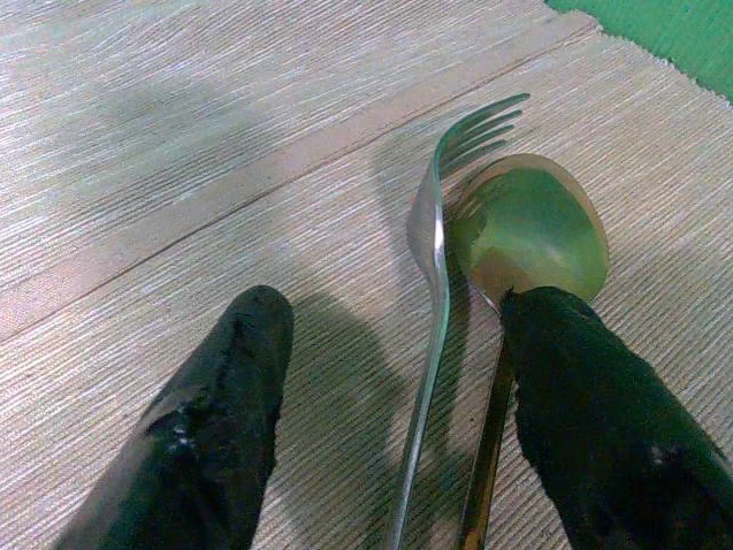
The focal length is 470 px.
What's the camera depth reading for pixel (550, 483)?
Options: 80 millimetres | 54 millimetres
80 millimetres
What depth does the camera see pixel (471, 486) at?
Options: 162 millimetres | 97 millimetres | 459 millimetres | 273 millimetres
97 millimetres
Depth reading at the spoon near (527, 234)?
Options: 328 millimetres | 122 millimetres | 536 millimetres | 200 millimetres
122 millimetres
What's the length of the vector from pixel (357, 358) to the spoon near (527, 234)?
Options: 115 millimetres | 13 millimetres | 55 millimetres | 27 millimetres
55 millimetres
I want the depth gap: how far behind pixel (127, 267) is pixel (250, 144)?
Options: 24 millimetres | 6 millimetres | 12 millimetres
24 millimetres
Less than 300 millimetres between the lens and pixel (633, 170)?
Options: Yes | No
Yes
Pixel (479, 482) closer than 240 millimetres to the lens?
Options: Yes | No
Yes
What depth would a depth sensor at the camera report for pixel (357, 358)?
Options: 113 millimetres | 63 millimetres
113 millimetres
